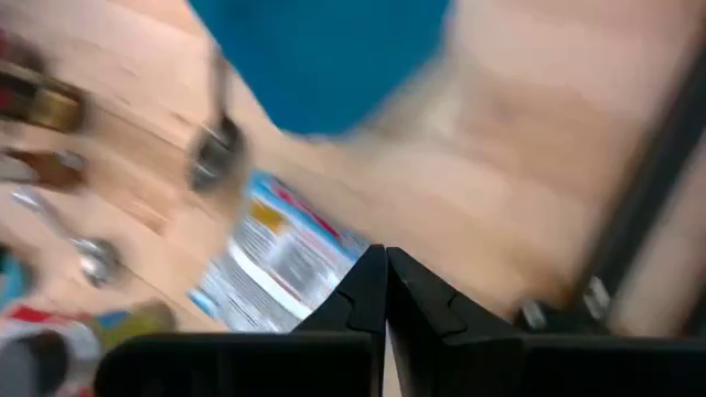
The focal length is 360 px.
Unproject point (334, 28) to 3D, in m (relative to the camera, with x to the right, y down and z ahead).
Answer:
(-0.014, -0.130, 0.268)

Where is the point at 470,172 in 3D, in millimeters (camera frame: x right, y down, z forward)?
(78, -19, 238)

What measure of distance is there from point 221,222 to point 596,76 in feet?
0.933

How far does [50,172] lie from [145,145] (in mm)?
93

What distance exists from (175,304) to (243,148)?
14.7cm

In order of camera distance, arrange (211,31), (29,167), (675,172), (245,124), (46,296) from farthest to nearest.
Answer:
(46,296)
(29,167)
(245,124)
(211,31)
(675,172)

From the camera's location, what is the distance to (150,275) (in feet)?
1.039

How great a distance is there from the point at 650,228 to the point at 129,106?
408 mm

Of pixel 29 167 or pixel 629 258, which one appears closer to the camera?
pixel 629 258

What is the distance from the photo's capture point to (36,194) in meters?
0.365

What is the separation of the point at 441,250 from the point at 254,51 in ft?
0.664

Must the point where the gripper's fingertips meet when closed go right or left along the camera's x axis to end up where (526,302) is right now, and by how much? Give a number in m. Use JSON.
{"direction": "right", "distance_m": 0.094}

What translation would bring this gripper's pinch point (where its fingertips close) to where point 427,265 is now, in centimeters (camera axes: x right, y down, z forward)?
(4.0, 2.5, 13.5)

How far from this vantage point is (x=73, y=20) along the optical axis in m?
0.356

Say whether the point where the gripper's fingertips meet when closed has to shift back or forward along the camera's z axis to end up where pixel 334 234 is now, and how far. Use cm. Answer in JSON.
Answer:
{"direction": "forward", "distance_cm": 13.1}

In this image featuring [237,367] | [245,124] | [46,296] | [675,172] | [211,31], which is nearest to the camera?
[237,367]

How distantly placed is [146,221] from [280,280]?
17.1 centimetres

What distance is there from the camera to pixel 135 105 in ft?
1.076

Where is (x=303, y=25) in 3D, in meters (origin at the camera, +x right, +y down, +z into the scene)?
(-0.038, -0.135, 0.276)

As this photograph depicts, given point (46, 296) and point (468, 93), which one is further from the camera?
point (46, 296)

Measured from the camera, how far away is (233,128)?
11.47 inches

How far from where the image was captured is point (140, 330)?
282 mm

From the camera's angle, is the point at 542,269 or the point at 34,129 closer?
the point at 542,269

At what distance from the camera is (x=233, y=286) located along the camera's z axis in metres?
0.240

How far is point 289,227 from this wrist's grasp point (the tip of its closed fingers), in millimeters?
138

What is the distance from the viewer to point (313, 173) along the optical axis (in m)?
0.272

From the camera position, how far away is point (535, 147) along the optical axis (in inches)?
8.91
